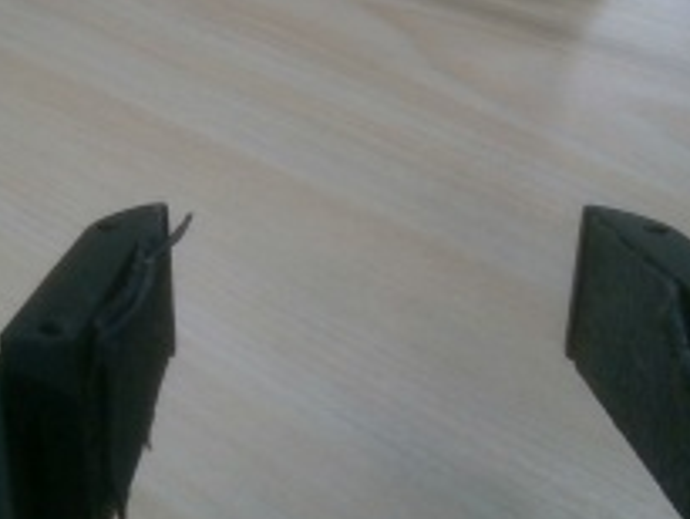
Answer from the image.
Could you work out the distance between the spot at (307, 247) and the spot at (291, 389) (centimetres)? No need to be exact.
Around 4 centimetres.

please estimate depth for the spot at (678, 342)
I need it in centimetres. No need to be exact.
Around 8 centimetres.

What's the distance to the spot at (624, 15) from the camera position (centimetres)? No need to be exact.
Around 21 centimetres.

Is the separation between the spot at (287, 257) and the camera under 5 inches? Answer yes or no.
No.

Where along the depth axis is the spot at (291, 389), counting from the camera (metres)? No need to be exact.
Around 0.15 metres.

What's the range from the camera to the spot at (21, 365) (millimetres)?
Around 66 millimetres.

